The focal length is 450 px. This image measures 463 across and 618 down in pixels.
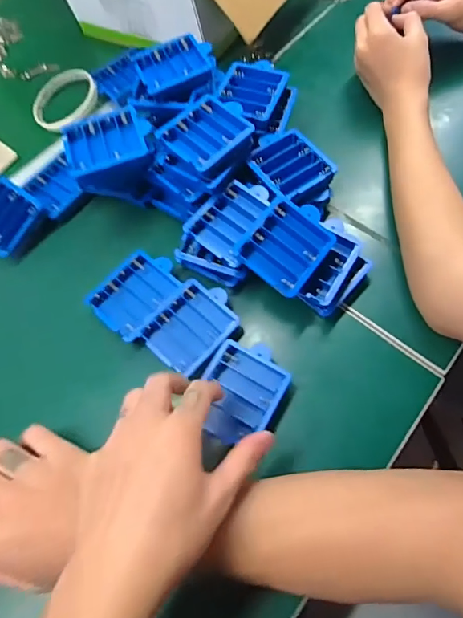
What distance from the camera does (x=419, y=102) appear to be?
411mm

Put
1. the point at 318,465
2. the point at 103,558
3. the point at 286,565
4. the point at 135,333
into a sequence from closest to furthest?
the point at 103,558 < the point at 286,565 < the point at 318,465 < the point at 135,333

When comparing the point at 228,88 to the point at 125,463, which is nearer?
the point at 125,463

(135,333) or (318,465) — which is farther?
(135,333)

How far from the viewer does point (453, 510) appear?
273 millimetres

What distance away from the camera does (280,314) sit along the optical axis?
428 millimetres

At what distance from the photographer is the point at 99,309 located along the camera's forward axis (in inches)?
17.09

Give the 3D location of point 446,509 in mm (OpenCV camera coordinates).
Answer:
(130, 117, 275)

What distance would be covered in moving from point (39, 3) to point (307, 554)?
2.673 feet

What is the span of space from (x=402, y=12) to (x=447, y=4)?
0.157ft

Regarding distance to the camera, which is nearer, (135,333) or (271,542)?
(271,542)

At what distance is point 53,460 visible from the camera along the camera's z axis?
35.3 centimetres

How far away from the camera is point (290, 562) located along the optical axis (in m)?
0.290

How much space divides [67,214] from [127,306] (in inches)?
5.07

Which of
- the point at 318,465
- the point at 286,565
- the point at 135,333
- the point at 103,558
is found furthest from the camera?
the point at 135,333

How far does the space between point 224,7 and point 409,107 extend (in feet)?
0.752

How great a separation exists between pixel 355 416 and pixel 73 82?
1.661 ft

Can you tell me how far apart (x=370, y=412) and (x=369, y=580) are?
12.1 centimetres

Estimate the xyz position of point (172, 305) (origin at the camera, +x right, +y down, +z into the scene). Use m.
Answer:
(-0.051, -0.007, 0.417)

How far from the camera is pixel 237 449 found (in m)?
0.308

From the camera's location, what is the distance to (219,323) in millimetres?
410

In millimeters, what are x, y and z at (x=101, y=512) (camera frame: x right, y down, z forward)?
(-68, 107, 274)

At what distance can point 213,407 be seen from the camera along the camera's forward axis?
0.384 m
